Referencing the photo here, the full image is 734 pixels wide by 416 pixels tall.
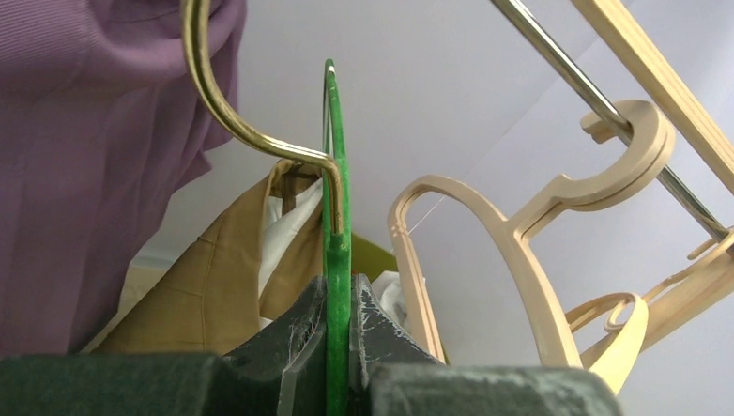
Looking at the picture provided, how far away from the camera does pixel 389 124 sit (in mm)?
718

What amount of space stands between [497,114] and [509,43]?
0.152m

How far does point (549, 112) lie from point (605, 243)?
0.965 feet

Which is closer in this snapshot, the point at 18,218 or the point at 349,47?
the point at 18,218

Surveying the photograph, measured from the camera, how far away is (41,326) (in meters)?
0.210

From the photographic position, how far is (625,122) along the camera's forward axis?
251mm

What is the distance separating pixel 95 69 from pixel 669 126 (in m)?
0.294

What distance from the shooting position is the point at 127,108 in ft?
0.649

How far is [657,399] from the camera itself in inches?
23.54

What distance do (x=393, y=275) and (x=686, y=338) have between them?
0.452m

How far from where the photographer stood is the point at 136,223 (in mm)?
305

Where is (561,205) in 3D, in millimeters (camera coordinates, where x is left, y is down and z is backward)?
(-130, -2, -269)

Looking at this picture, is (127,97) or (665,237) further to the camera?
(665,237)

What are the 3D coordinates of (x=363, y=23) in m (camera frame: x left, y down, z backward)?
(0.005, -0.255, -0.562)

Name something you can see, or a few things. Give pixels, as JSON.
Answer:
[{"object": "green hanger", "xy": [337, 268]}, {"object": "tan skirt", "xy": [213, 286]}]

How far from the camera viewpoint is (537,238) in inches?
30.87

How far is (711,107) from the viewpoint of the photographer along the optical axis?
0.667 m

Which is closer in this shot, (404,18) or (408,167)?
(404,18)
